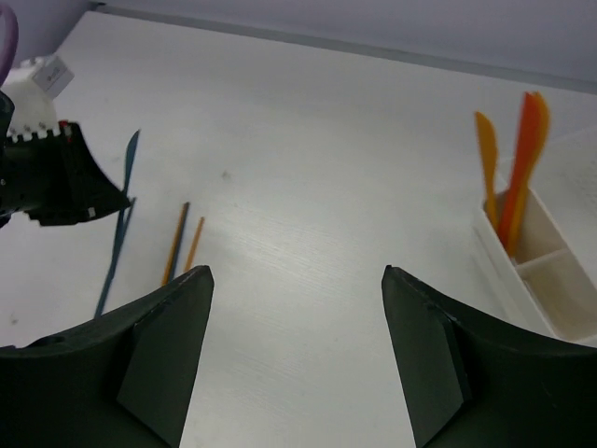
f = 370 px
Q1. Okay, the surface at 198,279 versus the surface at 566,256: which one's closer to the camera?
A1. the surface at 198,279

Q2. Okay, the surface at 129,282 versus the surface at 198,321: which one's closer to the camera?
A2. the surface at 198,321

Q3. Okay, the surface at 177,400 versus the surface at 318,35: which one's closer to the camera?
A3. the surface at 177,400

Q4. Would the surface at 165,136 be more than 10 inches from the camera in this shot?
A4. yes

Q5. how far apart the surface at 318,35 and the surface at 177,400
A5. approx. 24.6 inches

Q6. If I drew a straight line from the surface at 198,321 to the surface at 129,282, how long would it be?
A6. approx. 16.2 inches

